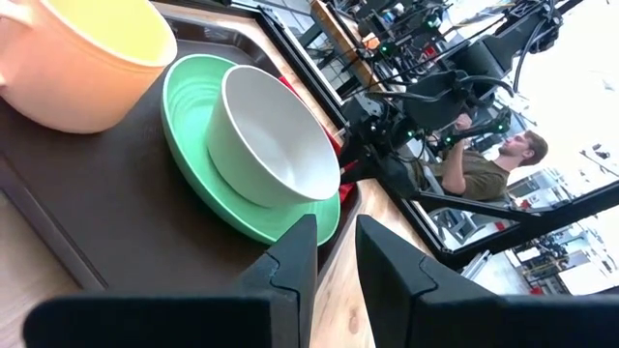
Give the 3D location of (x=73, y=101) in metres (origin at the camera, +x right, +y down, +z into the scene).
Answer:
(-0.152, -0.048, 0.197)

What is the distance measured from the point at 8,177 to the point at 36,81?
2.28 inches

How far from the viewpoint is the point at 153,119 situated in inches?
12.11

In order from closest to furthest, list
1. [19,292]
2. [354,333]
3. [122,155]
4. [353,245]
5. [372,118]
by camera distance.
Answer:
[19,292] < [122,155] < [354,333] < [372,118] < [353,245]

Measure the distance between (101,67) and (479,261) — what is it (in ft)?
2.61

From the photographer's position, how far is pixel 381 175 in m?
0.46

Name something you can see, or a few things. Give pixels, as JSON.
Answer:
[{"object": "person", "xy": [484, 169]}]

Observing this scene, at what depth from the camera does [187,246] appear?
261 millimetres

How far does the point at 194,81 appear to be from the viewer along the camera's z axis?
357 mm

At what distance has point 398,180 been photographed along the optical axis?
1.451 feet

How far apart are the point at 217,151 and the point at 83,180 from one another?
11.5 cm

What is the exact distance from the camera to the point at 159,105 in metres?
0.32

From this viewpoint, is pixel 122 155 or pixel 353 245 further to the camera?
pixel 353 245

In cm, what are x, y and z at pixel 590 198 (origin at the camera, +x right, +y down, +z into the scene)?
(56.9, 4.4, 63.3)

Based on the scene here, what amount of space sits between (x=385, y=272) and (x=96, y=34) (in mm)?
275

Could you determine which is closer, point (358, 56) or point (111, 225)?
point (111, 225)

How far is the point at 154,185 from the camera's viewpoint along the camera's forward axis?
0.27m

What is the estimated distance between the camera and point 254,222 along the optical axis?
330 millimetres
